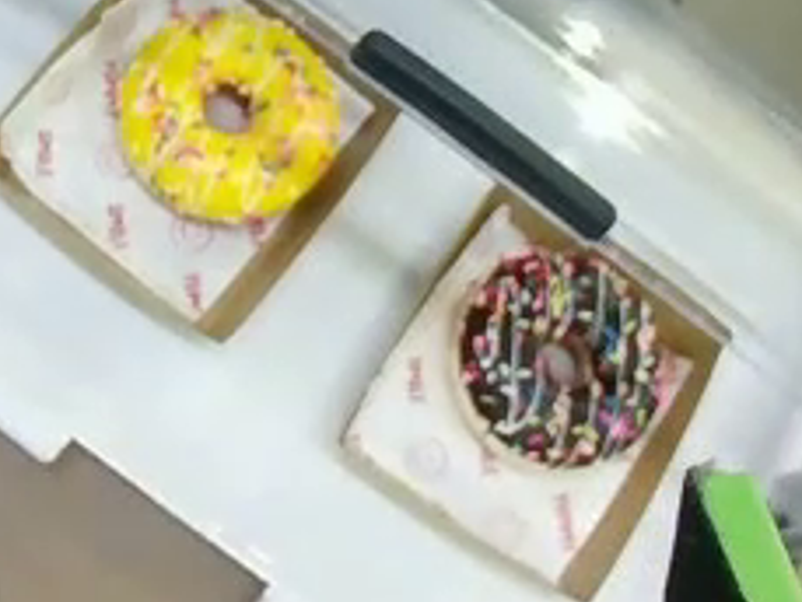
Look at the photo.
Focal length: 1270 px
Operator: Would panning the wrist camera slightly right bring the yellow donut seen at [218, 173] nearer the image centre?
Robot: No.
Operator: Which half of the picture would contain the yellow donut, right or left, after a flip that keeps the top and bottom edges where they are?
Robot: Right.
